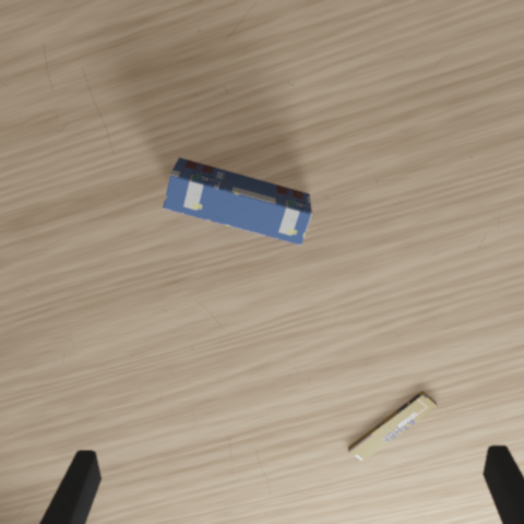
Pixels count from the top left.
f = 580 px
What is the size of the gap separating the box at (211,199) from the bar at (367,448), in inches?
6.3 in
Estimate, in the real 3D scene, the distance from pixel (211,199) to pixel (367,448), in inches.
9.4 in
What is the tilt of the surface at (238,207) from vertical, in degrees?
90°
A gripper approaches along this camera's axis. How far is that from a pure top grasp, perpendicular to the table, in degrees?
27°
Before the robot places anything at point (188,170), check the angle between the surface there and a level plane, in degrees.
90°
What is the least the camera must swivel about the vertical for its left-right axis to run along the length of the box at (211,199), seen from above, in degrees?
16°
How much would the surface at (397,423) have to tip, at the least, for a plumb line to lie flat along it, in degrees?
89°
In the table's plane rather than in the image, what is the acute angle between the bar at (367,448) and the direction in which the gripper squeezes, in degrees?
46°
